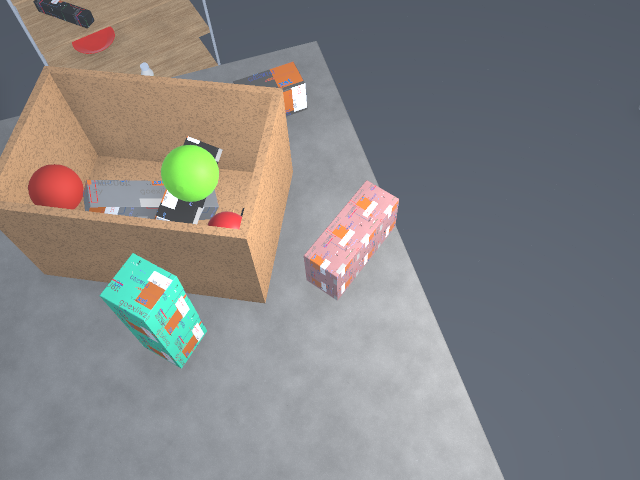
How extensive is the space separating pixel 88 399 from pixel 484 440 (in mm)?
592

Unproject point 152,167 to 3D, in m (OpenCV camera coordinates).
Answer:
(-0.307, -0.133, 1.138)

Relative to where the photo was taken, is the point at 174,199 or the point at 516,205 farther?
the point at 516,205

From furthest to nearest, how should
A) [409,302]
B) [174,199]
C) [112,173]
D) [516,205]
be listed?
[516,205]
[112,173]
[409,302]
[174,199]

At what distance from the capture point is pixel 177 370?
957mm

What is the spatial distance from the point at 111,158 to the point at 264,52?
4.726ft

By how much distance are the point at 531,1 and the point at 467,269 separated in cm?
127.3

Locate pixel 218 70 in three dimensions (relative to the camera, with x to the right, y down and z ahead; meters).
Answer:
(-0.205, -0.342, 1.250)

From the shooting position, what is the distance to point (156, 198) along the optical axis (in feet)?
3.067

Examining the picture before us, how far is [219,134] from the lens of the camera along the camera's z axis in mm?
1039

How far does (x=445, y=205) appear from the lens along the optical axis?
209.2cm

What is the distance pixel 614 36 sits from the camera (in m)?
2.431

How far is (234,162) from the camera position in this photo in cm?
110.6

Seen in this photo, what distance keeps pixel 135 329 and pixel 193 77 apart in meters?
0.585

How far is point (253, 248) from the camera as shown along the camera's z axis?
2.829 ft

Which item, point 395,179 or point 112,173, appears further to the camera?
point 395,179

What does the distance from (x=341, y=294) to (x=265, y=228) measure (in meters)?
0.173

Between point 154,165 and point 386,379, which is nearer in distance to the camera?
point 386,379

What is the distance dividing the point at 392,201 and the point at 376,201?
0.025m

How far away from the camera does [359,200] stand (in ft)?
3.234

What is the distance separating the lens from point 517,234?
6.660 ft

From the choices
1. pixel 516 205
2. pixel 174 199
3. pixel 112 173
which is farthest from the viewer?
pixel 516 205

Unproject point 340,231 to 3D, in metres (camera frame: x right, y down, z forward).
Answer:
(0.032, -0.013, 0.960)
